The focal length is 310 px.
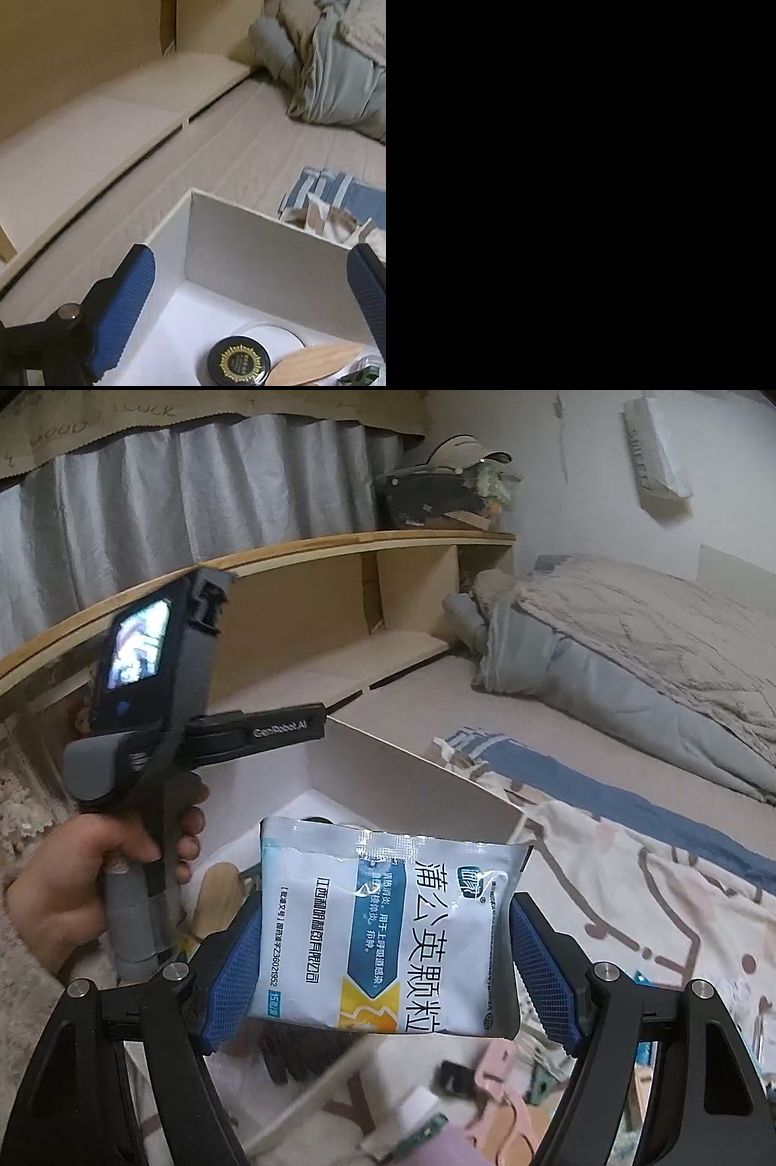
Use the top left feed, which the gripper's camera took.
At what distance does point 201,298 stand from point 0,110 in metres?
0.443

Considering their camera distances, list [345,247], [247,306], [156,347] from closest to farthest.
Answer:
[345,247] < [156,347] < [247,306]

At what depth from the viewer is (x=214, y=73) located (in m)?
0.662

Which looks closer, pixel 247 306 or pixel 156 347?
pixel 156 347

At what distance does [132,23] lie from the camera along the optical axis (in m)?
0.634

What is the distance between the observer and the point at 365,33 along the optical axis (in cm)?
47.0

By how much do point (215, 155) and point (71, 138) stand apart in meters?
0.229

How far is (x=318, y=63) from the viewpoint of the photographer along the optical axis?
1.634ft

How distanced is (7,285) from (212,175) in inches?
12.14

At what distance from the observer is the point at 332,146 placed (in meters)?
0.506

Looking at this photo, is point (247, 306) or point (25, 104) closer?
point (247, 306)

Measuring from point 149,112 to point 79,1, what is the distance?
27.0 cm

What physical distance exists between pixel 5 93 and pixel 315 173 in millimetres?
528

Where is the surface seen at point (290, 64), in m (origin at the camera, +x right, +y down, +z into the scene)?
(0.202, -0.277, 0.596)

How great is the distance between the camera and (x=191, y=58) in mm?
750

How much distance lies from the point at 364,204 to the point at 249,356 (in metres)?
0.274

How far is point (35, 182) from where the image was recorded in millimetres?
377

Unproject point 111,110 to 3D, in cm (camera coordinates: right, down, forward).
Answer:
(-15.1, -14.6, 53.1)

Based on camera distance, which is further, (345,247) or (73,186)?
(73,186)

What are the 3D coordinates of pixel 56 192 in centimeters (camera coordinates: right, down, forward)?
(-17.3, 0.2, 36.2)

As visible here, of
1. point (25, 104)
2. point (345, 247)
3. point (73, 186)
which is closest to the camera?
point (345, 247)

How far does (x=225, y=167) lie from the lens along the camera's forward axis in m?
0.445

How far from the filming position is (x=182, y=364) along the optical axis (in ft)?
0.741
